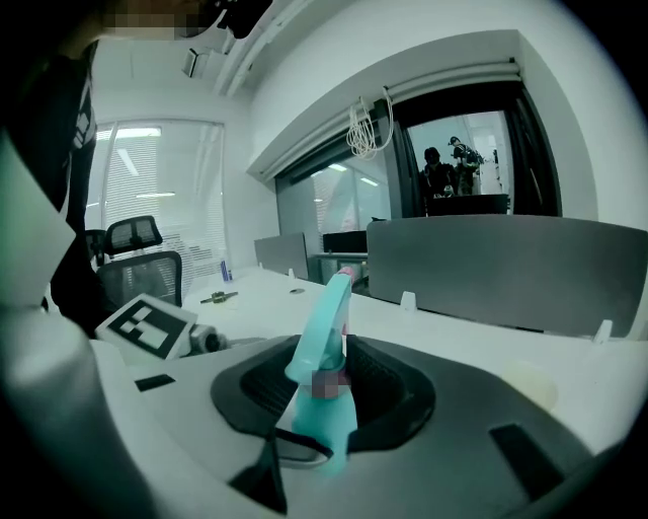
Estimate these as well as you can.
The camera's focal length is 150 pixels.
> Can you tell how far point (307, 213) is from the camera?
About 1.64 meters.
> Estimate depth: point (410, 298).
0.38 meters.
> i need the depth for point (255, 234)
Around 1.54 meters.
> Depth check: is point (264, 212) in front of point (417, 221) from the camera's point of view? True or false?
False.
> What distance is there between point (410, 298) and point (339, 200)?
That's roughly 1.18 meters.
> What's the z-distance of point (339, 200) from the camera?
Around 1.34 meters.
